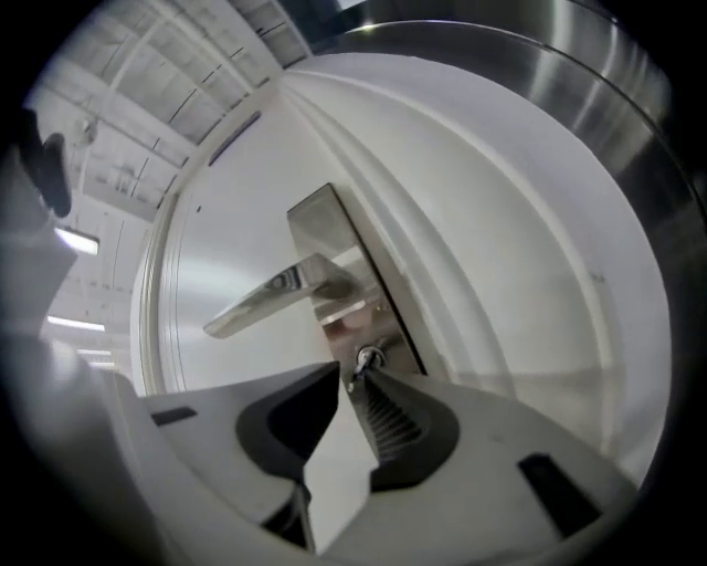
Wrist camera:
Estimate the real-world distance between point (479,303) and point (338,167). 21.8 centimetres
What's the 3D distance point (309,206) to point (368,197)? 9.0 centimetres
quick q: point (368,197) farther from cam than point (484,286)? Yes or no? Yes
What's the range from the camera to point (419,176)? 11.1 centimetres
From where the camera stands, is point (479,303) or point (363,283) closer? Point (479,303)
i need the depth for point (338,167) 19.4 centimetres
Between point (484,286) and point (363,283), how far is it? 8.8 centimetres
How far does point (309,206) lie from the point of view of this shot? 19.2 centimetres
